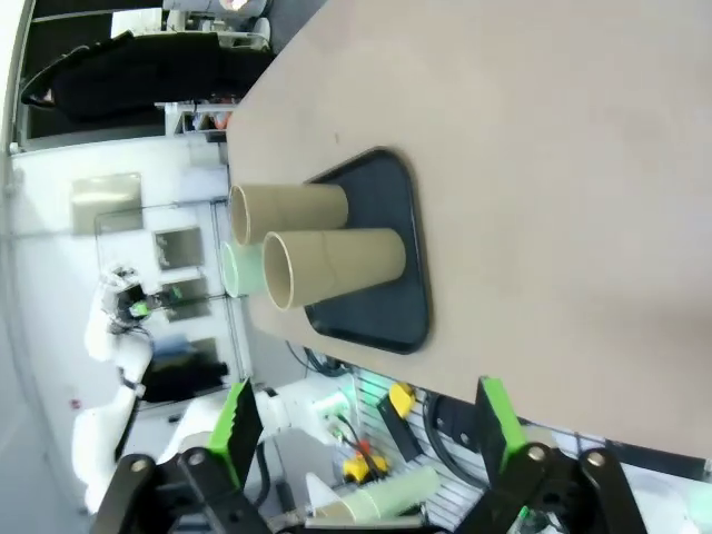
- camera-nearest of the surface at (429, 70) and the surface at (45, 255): The surface at (429, 70)
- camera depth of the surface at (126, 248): 3.60 m
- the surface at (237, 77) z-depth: 2.14 m
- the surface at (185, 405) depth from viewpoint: 3.91 m
